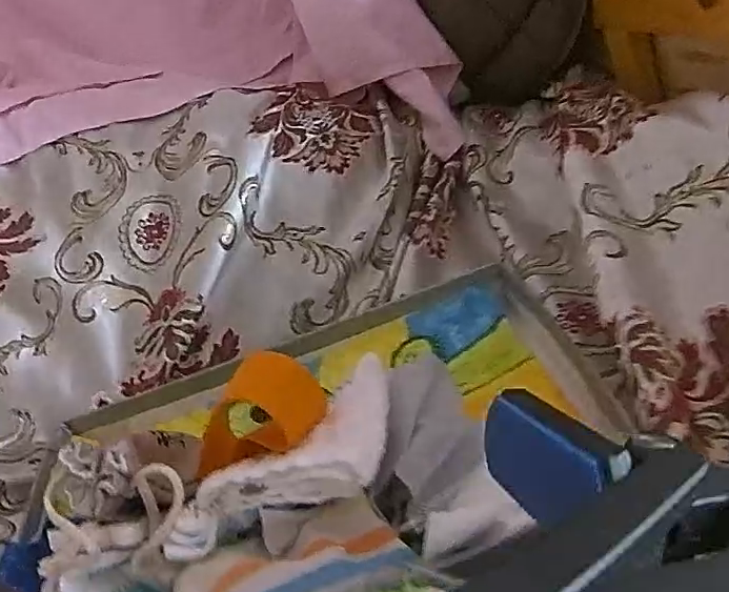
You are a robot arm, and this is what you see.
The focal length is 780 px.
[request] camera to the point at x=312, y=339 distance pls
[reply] Roughly 0.57 m
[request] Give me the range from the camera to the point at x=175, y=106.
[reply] Roughly 0.79 m
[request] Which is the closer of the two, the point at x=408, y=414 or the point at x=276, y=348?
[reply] The point at x=408, y=414
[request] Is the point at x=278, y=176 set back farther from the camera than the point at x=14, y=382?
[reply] Yes
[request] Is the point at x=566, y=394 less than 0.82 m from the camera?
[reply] Yes
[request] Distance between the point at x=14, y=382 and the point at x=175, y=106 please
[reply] Roughly 0.35 m
